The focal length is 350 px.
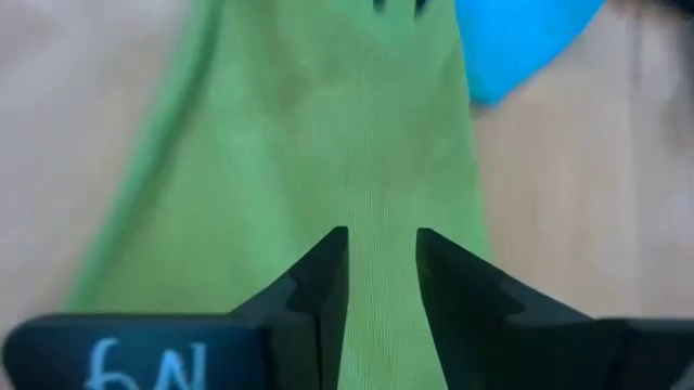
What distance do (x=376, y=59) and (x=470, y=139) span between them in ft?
0.284

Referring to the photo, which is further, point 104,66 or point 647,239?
point 647,239

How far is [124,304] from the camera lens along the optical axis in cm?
15.0

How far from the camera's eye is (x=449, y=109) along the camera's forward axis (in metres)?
0.245

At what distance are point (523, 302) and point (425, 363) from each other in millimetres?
120

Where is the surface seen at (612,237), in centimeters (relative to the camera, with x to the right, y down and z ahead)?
(17.4, 2.7, 22.9)

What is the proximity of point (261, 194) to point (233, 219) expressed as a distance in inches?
0.78

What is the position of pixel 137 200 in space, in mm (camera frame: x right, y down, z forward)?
(-102, 2, 170)

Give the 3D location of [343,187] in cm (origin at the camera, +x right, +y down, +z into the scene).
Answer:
(-0.2, -0.4, 19.9)

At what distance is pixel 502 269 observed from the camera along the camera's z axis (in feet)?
0.655

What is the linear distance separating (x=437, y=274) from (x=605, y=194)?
225mm

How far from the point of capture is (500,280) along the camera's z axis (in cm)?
7.3

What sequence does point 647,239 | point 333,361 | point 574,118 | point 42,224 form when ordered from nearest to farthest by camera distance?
1. point 333,361
2. point 42,224
3. point 647,239
4. point 574,118

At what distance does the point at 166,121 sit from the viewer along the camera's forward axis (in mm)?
192

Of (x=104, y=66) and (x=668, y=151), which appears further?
(x=668, y=151)

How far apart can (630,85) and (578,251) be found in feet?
0.646

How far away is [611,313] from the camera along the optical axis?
0.666ft

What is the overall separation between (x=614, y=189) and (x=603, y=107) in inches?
3.20

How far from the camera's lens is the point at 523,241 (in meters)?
0.211

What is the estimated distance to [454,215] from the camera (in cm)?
20.8

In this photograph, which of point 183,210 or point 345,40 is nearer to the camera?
point 183,210

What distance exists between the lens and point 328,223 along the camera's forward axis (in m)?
0.187

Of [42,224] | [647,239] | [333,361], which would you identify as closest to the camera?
[333,361]
